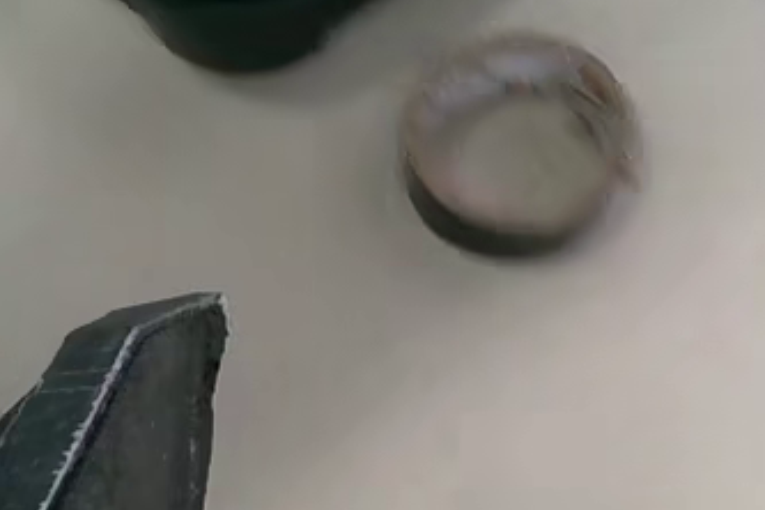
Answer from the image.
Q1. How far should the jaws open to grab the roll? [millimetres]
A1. 58 mm

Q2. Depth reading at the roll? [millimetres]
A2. 214 mm

